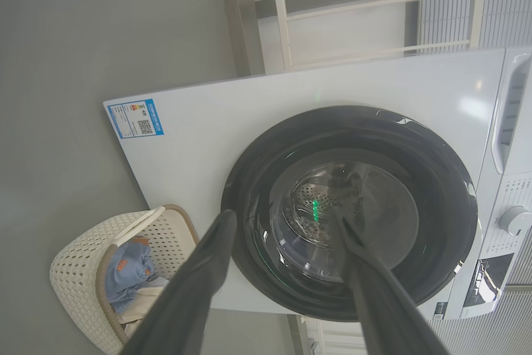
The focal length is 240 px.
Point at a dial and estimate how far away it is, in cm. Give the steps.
Pixel: (517, 217)
Opposite edges: (504, 212), (528, 228)
Size in pixels = sqrt((528 - 504)^2 + (228 - 212)^2) = 29 px
Physical size ≈ 5.3 cm
Distance = focal length * physical size / size in pixels = 240 * 5.3 / 29 = 43.9 cm
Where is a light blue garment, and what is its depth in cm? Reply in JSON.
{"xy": [130, 267], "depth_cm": 41.1}
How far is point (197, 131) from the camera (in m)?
0.464
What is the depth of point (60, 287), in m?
0.369
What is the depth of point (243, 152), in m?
0.436
